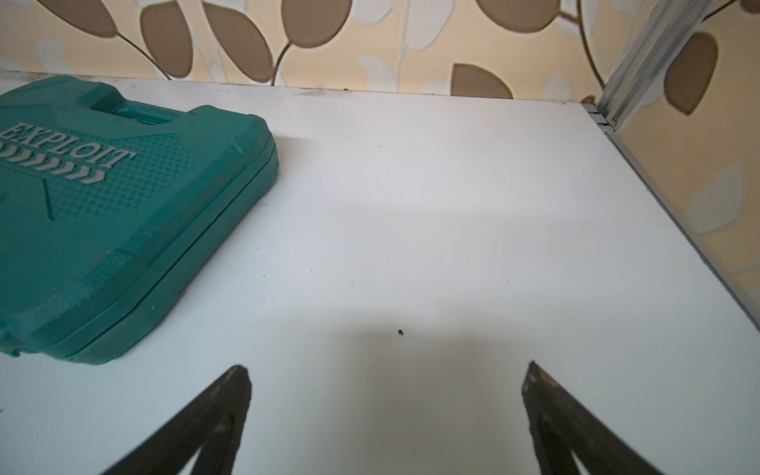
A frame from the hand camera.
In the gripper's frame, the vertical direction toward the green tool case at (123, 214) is up.
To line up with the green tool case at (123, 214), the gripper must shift left.
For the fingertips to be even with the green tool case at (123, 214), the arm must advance 8 cm.
